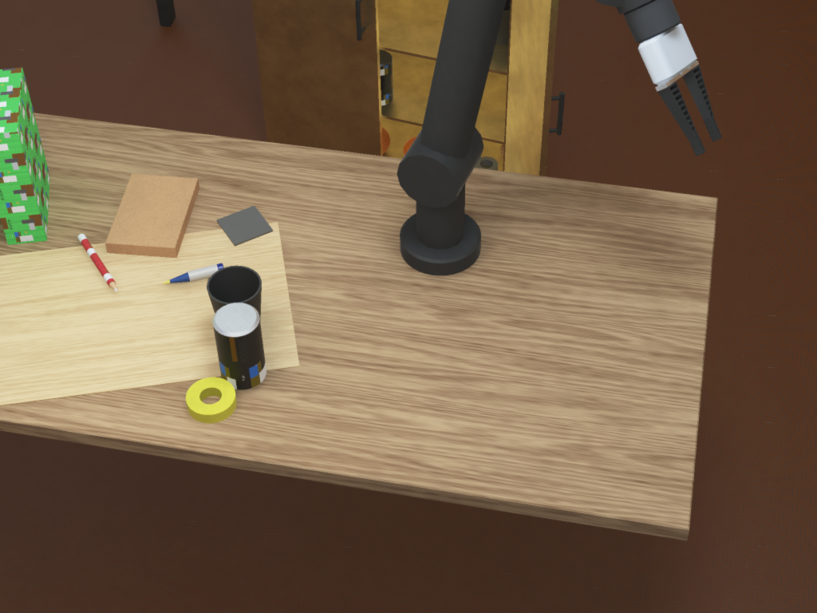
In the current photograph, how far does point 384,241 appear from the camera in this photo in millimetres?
2293

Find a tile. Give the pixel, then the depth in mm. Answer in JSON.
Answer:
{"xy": [244, 225], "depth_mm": 2315}

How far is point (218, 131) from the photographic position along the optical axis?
3.663 m

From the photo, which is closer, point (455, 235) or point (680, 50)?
point (680, 50)

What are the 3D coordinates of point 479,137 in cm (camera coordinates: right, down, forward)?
(10.6, -25.3, 214.7)

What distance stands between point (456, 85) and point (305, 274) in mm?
429

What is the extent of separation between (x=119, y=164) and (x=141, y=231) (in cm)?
20.8

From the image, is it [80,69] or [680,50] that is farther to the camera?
[80,69]

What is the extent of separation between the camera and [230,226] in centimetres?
231.5

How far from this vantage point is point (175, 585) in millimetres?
2717

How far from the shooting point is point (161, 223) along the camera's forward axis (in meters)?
2.293

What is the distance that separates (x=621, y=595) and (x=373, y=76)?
1.311 meters

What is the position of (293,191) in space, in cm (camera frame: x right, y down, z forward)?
(-19.1, -19.0, 237.9)

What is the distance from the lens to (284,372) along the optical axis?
2.102 meters

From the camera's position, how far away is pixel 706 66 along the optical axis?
12.551 feet

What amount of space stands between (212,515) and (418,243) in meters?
0.879

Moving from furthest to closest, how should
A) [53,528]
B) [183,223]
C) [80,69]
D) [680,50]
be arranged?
[80,69]
[53,528]
[183,223]
[680,50]

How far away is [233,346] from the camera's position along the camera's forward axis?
2004mm
